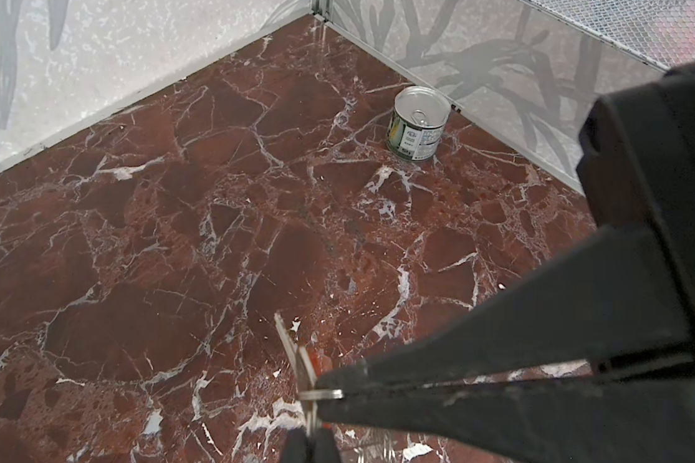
Does the width of the can exceed 6 inches? Write 1 for yes and 0 for no.
0
Work out how far the can is from the camera's viewpoint. Give it in inches. Roughly is fine.
22 inches
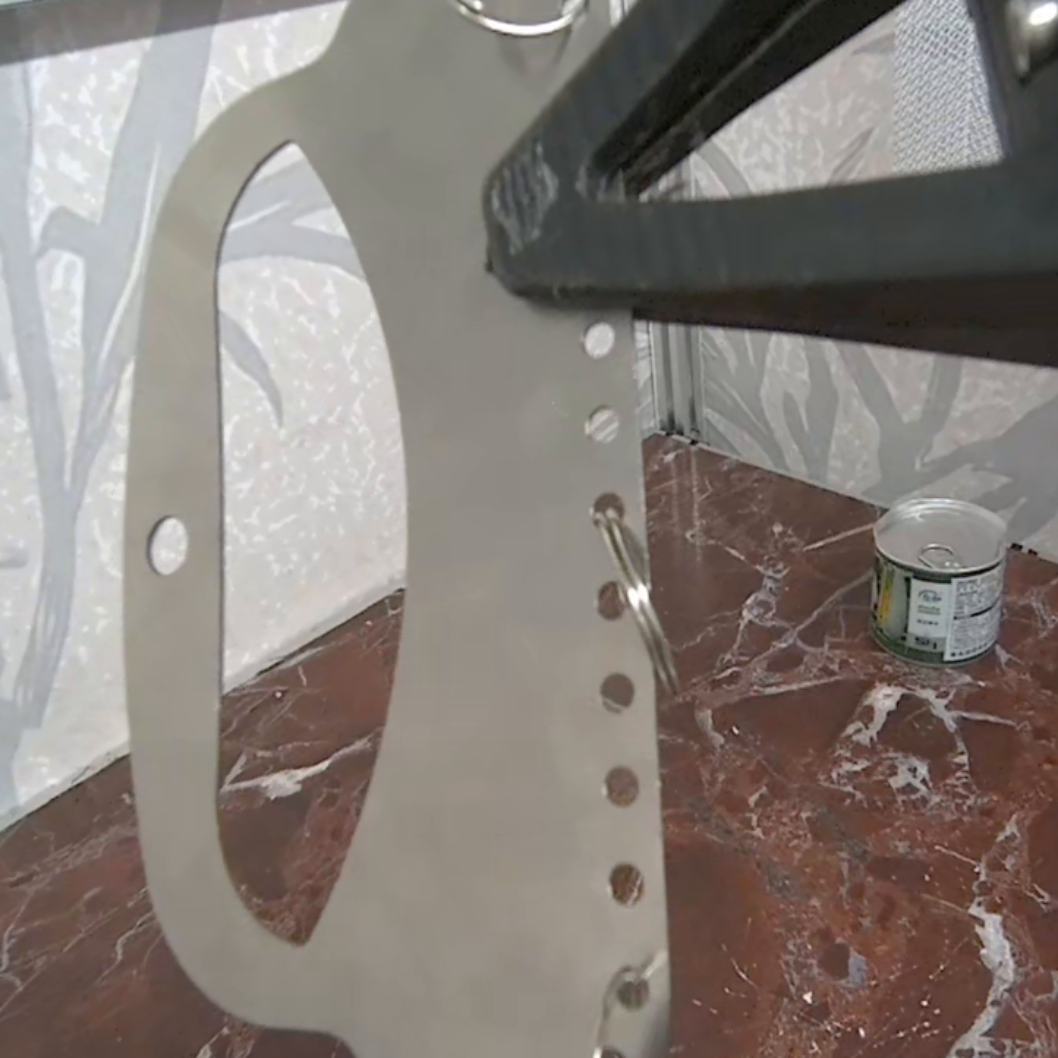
Does the width of the tin can exceed 1.6 inches? Write 1 for yes and 0 for no.
1
Work out how far the tin can is from the camera's viewpoint. Give it in inches. Roughly is fine.
22 inches
